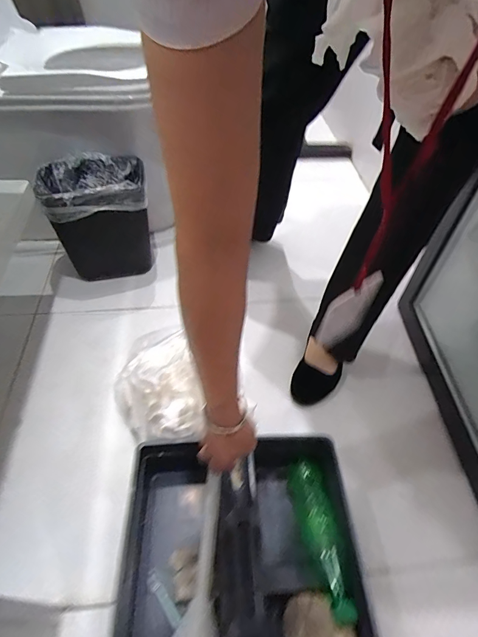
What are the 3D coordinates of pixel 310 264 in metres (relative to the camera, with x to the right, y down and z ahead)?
(0.270, -0.203, 1.414)

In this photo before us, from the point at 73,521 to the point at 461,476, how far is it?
2.214ft

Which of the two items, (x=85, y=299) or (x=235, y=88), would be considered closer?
(x=235, y=88)

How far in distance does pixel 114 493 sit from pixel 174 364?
265mm

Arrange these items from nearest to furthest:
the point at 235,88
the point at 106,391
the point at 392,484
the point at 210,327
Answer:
the point at 235,88, the point at 210,327, the point at 392,484, the point at 106,391

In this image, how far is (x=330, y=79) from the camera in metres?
0.630

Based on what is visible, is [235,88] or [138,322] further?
[138,322]

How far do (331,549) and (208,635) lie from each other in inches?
7.53

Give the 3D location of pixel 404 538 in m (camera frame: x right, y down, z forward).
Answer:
(0.271, 0.362, 0.615)

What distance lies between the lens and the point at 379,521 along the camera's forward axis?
2.080 feet

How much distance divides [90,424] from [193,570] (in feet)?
1.097

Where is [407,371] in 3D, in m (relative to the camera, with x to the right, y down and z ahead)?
(0.361, 0.114, 0.804)

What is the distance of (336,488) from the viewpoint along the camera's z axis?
0.583m

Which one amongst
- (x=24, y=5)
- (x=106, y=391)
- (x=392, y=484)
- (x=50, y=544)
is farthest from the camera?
(x=24, y=5)

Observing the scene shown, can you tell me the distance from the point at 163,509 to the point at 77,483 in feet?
0.542

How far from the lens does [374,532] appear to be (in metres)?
0.622

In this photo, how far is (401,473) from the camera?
69.2 cm

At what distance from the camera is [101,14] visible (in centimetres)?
116.8

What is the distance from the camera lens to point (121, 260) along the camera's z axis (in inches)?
36.44

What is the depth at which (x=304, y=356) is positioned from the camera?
79.5 centimetres

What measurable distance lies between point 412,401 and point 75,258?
799 mm

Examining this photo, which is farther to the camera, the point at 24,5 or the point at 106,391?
the point at 24,5

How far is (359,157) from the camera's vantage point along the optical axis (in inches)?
53.68
